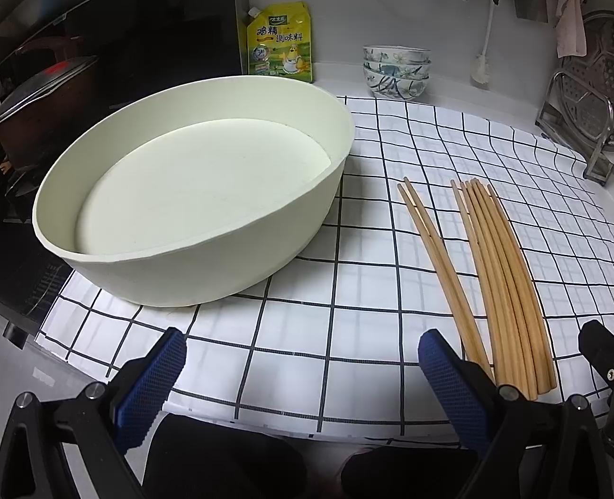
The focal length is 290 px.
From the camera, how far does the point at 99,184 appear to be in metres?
0.261

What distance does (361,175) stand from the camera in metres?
0.297

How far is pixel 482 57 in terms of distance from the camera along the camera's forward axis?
1.366ft

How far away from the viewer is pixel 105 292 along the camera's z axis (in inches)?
7.71

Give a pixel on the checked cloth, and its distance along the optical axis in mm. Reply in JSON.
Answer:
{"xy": [351, 216], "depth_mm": 256}

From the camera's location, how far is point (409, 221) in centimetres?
25.2

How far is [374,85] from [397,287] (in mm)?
378

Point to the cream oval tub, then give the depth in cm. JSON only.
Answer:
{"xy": [190, 263], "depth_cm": 13.8}

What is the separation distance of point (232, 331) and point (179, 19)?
552 mm

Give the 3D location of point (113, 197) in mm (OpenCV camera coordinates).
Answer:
(-199, -54, 247)

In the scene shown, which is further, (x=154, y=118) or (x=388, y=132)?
(x=388, y=132)

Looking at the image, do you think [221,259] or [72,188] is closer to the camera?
[221,259]

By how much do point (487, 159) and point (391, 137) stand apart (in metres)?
0.147

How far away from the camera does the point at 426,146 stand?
0.347 m

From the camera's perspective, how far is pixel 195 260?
13.7 centimetres

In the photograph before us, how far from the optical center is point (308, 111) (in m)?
0.286

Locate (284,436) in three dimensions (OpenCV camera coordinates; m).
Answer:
(-0.012, 0.108, 0.143)

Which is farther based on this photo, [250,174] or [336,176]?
[250,174]

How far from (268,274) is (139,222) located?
0.130 metres
